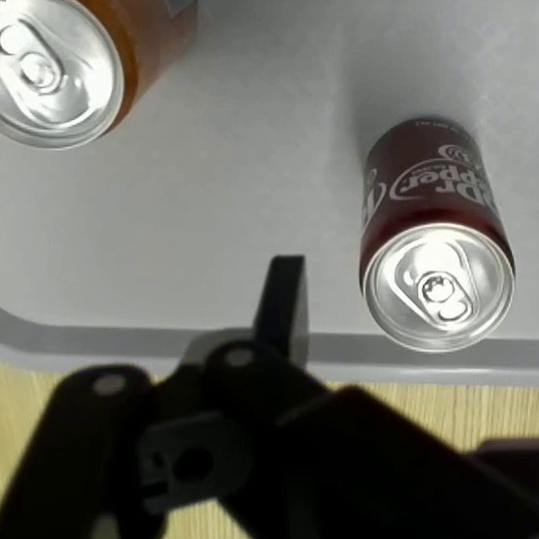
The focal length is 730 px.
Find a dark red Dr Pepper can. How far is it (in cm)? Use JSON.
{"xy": [437, 264], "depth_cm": 24.2}
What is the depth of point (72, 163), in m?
0.358
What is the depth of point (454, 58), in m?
0.331
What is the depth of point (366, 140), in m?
0.349
